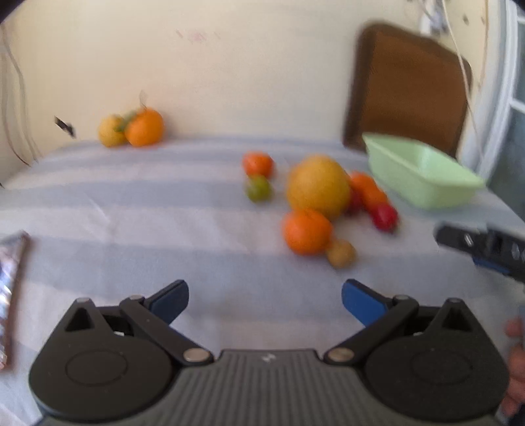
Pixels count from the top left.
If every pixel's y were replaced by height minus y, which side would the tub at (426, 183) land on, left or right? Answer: right
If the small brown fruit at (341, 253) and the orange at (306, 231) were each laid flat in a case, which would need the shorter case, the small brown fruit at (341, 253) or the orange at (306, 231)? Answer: the small brown fruit
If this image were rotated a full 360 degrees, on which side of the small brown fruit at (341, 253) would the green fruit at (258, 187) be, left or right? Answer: left
